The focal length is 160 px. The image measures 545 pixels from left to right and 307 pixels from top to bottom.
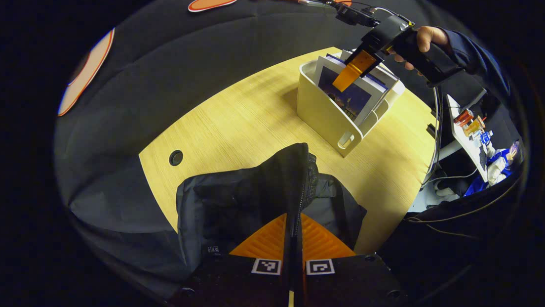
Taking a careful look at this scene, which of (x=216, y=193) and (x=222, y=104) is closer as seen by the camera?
(x=216, y=193)

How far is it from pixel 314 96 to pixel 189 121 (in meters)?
0.431

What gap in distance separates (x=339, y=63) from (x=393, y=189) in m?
0.439

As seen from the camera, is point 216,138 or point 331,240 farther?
point 216,138

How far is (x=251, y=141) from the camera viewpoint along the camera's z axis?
467mm

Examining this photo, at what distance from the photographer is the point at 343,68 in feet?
0.835

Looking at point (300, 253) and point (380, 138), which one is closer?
point (300, 253)

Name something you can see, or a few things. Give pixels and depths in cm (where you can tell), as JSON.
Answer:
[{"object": "cream bookshelf", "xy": [319, 111], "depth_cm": 38.8}, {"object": "wooden table", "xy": [230, 121], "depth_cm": 49.9}, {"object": "cluttered white shelf", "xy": [467, 132]}, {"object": "black schoolbag", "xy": [240, 200], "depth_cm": 33.5}]

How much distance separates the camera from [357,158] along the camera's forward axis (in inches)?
16.89

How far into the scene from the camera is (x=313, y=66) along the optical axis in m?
0.356

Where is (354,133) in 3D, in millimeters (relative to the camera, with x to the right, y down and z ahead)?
(188, -53, 329)

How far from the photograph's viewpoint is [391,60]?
745mm

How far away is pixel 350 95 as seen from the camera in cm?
29.5

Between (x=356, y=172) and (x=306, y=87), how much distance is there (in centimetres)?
30.3

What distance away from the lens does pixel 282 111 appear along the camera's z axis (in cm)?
50.9

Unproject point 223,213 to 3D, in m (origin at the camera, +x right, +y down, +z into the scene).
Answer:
(-0.116, 0.155, 0.330)

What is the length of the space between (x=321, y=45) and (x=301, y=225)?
2.882ft

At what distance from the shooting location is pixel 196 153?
457mm
